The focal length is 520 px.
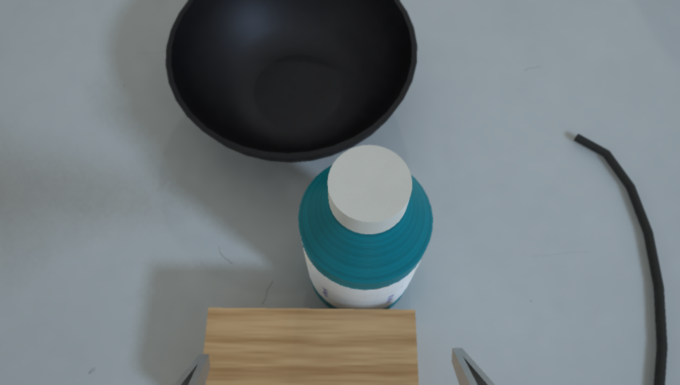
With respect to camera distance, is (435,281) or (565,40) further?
(565,40)

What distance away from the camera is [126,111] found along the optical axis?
1.088 ft

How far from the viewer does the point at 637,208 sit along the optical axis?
0.986ft

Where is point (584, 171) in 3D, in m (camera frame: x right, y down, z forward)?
(0.147, -0.013, 0.315)

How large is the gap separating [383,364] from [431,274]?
6.9 cm

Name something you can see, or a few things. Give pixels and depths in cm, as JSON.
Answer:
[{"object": "bowl", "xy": [290, 72], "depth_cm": 33.8}, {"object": "block", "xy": [311, 346], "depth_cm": 24.0}, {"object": "bottle", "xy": [364, 228], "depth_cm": 18.7}]

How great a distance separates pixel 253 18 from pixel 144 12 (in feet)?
0.278

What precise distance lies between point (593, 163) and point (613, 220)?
37 mm

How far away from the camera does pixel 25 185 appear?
31.2cm

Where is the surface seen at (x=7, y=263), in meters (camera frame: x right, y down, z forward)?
(-0.186, 0.040, 0.293)

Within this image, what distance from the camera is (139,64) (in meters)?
0.346

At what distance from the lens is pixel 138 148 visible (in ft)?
1.054

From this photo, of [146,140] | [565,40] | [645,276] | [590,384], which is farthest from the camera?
[565,40]

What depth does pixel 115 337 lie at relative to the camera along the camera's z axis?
27.7 centimetres

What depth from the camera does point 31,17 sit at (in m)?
0.361

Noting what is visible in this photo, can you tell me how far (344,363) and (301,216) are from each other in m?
0.073

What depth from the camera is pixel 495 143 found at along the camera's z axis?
0.322 metres

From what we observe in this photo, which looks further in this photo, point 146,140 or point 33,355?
point 146,140
